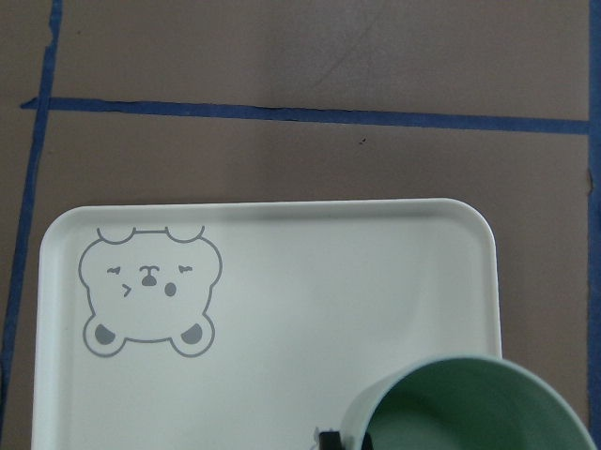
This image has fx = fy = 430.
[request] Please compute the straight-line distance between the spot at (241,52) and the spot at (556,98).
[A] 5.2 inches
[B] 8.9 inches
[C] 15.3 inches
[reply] [B]
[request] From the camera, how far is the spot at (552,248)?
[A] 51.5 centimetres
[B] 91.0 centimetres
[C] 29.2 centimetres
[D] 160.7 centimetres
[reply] [C]
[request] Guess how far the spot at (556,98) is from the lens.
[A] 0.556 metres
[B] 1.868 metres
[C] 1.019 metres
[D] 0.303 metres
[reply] [D]
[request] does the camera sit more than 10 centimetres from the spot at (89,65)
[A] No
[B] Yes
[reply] [B]
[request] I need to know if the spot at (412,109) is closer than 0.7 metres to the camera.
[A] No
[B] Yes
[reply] [B]
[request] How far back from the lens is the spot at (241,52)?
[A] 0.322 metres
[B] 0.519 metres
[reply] [A]
